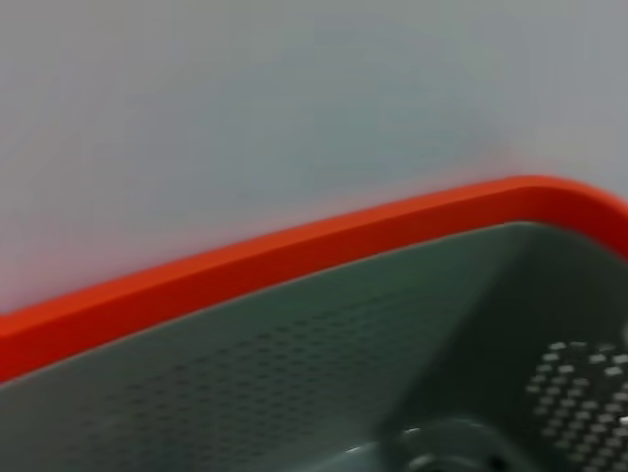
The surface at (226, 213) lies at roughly 9in from the camera.
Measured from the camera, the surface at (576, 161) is 13in away.
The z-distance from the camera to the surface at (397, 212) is 11in.
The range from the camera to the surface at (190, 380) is 10in.
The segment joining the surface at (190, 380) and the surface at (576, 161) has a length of 9in.
